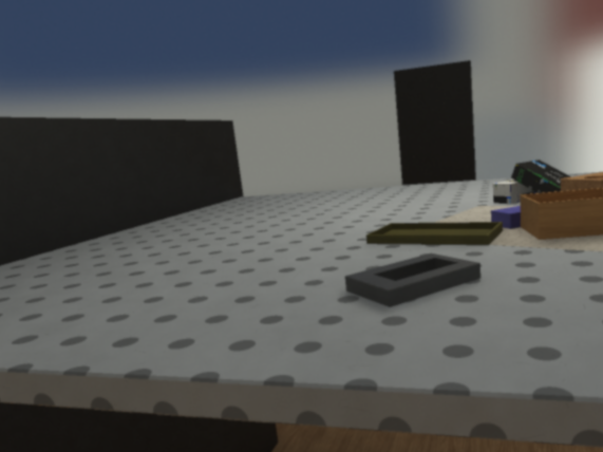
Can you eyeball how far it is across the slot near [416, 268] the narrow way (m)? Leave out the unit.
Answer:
0.035
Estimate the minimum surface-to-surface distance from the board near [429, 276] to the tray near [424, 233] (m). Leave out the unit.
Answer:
0.103
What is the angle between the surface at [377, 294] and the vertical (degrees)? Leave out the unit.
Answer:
0
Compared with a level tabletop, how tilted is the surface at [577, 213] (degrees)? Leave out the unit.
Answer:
90
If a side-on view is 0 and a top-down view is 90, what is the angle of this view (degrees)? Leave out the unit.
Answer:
9
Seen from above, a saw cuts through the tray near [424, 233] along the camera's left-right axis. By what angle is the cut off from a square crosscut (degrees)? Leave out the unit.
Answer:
56
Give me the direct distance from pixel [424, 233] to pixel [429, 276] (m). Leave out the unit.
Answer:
0.260
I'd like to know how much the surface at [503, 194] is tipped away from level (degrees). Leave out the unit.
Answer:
90
